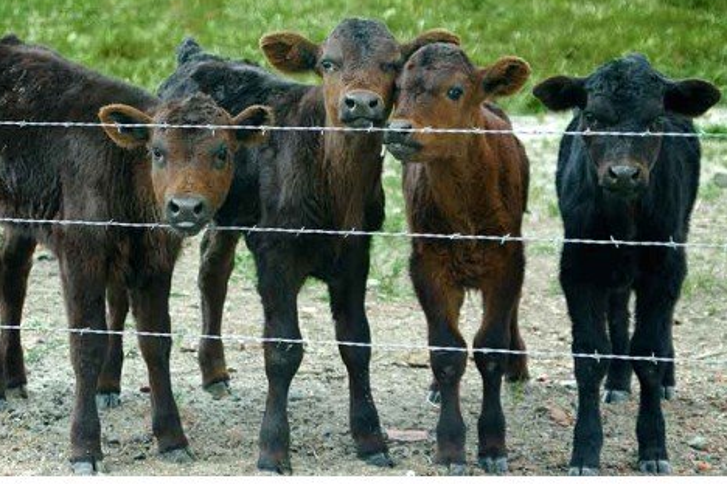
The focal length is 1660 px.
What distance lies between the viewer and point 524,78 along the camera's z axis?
753 centimetres

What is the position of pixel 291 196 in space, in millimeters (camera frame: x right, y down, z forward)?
(-331, -210, 7588)

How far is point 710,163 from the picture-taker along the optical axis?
44.0 feet

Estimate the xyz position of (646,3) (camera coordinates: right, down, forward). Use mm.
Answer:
(2506, -2109, 14692)

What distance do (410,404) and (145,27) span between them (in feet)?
27.6

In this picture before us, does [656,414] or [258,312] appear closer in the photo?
[656,414]

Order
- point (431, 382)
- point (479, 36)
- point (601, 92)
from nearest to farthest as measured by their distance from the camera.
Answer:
point (601, 92) < point (431, 382) < point (479, 36)

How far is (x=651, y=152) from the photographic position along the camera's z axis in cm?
721

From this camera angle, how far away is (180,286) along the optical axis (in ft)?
36.3

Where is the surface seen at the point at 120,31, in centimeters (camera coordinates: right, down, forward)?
(-233, -202, 1581)

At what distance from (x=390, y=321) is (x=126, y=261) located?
2.89 metres

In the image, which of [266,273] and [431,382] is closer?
[266,273]

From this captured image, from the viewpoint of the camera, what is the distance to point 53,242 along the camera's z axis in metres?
7.87

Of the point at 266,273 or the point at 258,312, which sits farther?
the point at 258,312

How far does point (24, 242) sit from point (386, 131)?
95.8 inches

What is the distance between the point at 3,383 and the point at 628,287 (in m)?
3.25

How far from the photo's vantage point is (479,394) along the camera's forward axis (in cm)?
887

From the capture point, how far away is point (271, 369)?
24.8ft

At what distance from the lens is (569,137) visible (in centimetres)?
832

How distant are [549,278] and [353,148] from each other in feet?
13.1

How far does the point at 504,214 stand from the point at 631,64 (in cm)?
92

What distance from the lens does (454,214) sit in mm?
7642

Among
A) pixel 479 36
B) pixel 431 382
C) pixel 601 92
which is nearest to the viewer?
pixel 601 92
